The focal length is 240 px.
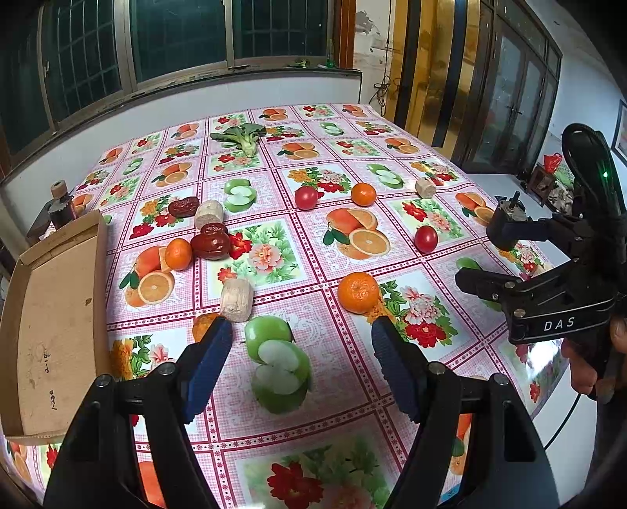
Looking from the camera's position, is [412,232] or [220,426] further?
[412,232]

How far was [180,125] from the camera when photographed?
1.852 feet

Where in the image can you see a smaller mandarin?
[204,325]

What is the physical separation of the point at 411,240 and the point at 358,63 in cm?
147.3

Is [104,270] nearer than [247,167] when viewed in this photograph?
Yes

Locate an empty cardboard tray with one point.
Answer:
(51, 313)

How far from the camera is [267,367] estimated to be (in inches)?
6.99

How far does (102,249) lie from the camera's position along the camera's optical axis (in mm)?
234

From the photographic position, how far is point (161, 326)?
0.639 feet

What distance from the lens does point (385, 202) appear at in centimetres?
32.8

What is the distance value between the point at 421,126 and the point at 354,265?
1403 mm

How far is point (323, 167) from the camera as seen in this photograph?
15.39 inches

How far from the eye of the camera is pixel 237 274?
24.0 centimetres

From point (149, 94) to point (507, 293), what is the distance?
155.4cm

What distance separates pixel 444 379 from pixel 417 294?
0.577 ft

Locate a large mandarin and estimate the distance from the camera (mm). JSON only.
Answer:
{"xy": [359, 286], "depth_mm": 199}

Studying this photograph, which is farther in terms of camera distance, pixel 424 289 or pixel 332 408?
pixel 424 289

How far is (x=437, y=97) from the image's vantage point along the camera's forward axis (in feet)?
3.406

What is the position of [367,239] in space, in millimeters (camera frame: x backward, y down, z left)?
(-277, -20, -78)

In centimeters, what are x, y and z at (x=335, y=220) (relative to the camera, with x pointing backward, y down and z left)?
(-29.9, -4.5, -4.3)
